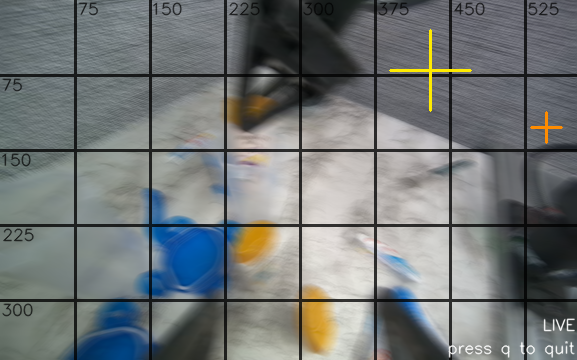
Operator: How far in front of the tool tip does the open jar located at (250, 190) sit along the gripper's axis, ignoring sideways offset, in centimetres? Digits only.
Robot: 13.2
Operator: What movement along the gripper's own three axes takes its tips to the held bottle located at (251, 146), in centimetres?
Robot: 4.3 to the left, 2.9 up, 13.1 forward
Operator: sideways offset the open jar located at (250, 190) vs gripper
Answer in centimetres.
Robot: 4.9 to the left
